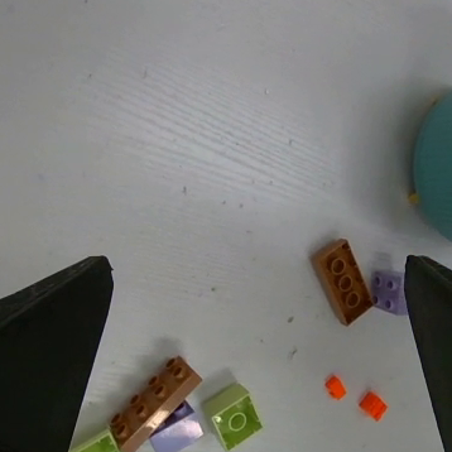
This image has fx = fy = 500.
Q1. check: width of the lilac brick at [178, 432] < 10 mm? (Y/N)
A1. N

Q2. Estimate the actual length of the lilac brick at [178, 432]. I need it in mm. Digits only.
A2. 33

